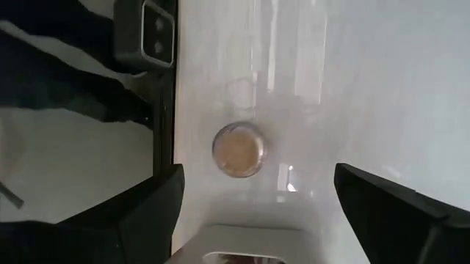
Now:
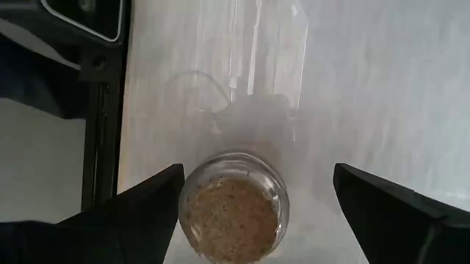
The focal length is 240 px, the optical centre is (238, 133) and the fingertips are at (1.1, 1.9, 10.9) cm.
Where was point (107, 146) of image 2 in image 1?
[167, 128]
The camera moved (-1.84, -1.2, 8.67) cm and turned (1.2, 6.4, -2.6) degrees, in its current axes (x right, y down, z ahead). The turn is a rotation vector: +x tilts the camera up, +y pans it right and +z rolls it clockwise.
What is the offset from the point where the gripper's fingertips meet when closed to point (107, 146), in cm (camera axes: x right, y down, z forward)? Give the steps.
Same point in image 1: (167, 128)
Lens distortion: small
With the camera's turn undone = (167, 128) rotated by (-1.2, -6.4, 2.6) degrees = (137, 129)
Parallax in x = 137 - 107 = 30 px
Pixels from centre = 137 - 238 = -101 px
Depth = (focal length * move right - pixels from centre * move ahead) / parallax = (240 * (-1.84) - (-101) * 8.67) / 30 = (-441.6 - (-875.67)) / 30 = 434.07 / 30 = 14.5 cm
Right of the camera = (x - centre x) * depth / focal length = (107 - 238) * 14.5 / 240 = -7.9 cm
Down from the camera = (y - centre y) * depth / focal length = (146 - 133) * 14.5 / 240 = 0.8 cm
Offset = (right, down, depth) - fingertips = (-7.9, 0.8, 14.5) - (1.1, 1.9, 10.9) = (-9.0, -1.1, 3.6) cm
If I closed now, would that point be between the fingertips? no
